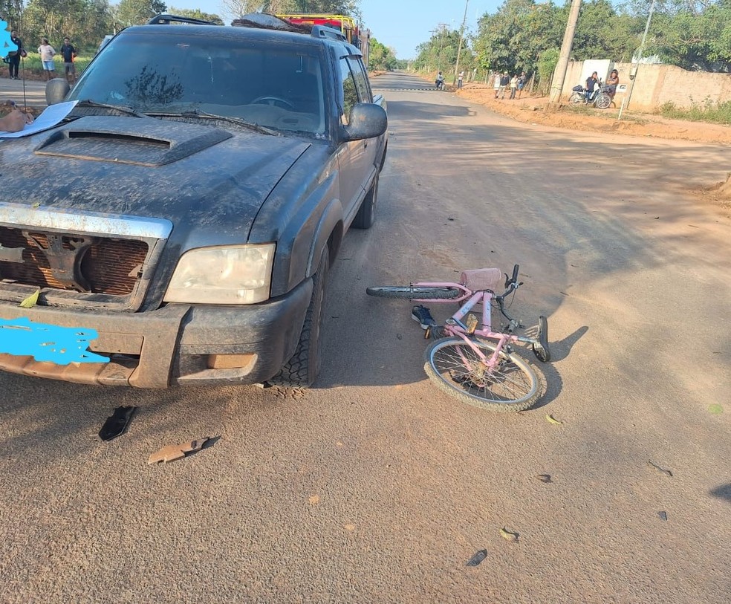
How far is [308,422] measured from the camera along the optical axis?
2.71 m

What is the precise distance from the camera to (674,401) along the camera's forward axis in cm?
328

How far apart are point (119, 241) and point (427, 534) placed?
1718mm

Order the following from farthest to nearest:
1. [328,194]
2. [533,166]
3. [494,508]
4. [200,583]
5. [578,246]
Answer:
1. [533,166]
2. [578,246]
3. [328,194]
4. [494,508]
5. [200,583]

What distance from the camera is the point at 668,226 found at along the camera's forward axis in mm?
7273

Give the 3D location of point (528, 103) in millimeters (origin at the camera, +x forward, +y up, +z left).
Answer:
(29344, 11056, -9089)

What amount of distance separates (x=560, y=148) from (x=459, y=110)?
12044 millimetres

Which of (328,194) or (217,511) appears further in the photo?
(328,194)

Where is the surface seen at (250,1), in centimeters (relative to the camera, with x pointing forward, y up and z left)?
(3359, 1920, 732)

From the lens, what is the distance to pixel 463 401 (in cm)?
300

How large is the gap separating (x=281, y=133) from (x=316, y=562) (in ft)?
7.74

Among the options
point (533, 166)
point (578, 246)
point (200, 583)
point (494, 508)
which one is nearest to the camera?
point (200, 583)

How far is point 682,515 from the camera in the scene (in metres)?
2.38

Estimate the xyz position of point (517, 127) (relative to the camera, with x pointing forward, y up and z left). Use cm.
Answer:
(1928, 639, -556)

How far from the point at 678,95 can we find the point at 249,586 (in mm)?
30837

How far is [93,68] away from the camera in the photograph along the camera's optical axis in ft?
11.7

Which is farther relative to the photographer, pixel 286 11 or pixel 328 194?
pixel 286 11

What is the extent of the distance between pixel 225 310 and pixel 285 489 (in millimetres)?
821

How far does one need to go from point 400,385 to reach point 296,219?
128cm

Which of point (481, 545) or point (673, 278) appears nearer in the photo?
point (481, 545)

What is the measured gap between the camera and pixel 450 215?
6.93m

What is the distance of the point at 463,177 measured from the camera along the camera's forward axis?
31.4 feet

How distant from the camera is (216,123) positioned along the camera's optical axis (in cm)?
315
